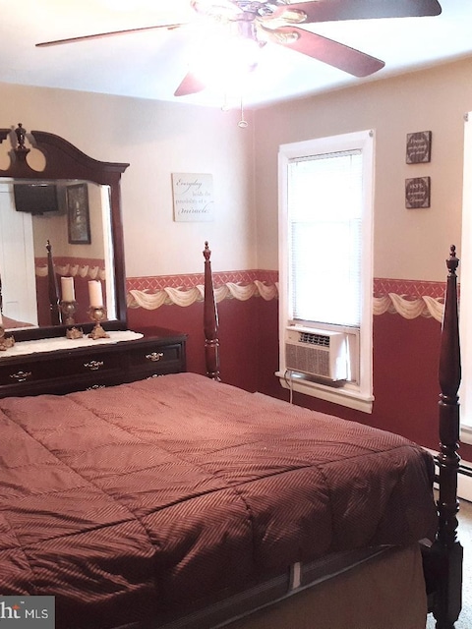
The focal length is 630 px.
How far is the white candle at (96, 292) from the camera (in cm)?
394.5
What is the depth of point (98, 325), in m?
3.93
